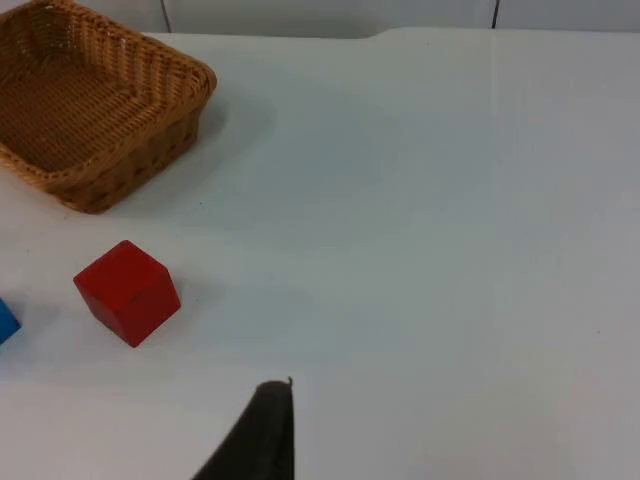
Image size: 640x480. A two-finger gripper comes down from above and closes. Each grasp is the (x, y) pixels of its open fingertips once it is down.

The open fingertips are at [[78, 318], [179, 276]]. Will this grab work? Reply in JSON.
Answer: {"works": true}

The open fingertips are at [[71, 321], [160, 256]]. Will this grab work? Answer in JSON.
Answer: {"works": true}

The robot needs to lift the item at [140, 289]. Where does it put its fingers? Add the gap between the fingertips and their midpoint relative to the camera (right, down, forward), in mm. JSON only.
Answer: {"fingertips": [[75, 315], [186, 283]], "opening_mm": 83, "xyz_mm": [-141, 32, 464]}

